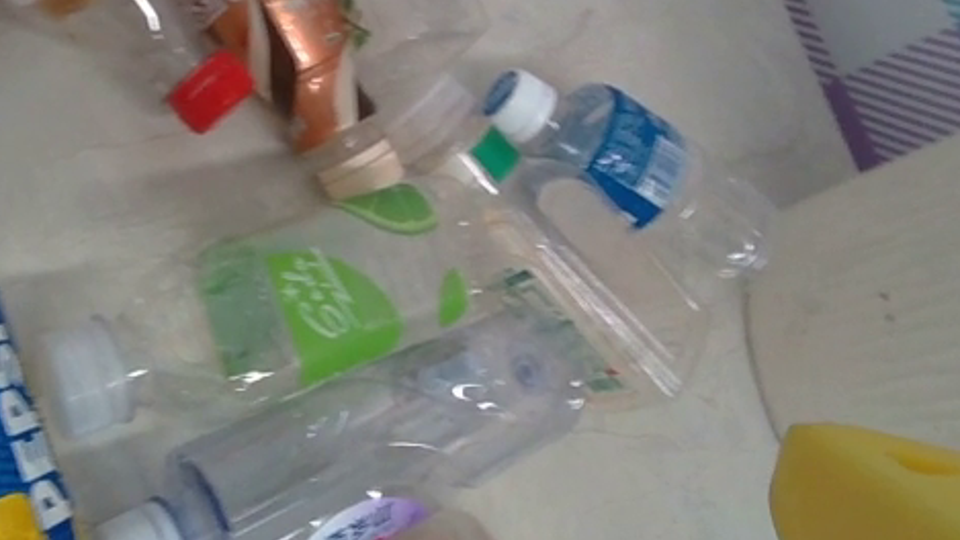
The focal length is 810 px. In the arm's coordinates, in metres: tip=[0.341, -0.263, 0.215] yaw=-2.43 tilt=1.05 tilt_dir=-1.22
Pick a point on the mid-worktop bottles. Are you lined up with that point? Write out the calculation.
Mid-worktop bottles: at (316, 318)
Going straight down, the gripper lands at: (69, 536)
Gap right in the picture ≈ 0.063 m
Gap up in the picture ≈ 0.064 m
Picture right, in the arm's axes = (cos(yaw), sin(yaw)) = (cos(-2.43), sin(-2.43)) = (-0.757, -0.653)
Picture up, in the arm's axes = (-sin(yaw), cos(yaw)) = (0.653, -0.757)
Move = gap right × picture right + gap up × picture up = 0.063 × (-0.757, -0.653) + 0.064 × (0.653, -0.757) = (-0.006, -0.090) m
Target = tip + move = (0.341, -0.263) + (-0.006, -0.090) = (0.335, -0.353) m
Distance to move = √((-0.006)² + (-0.090)²) = 0.090 m
Lined up (within 0.02 m)? 0.090 ≥ 0.02, so no
